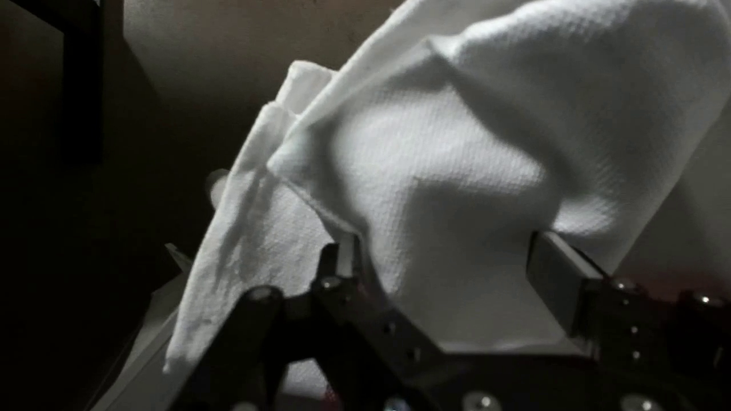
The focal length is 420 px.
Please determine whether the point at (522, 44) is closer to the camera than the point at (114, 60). Yes.
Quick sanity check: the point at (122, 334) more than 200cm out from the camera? No.
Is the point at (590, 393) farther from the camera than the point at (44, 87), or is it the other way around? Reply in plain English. It's the point at (44, 87).
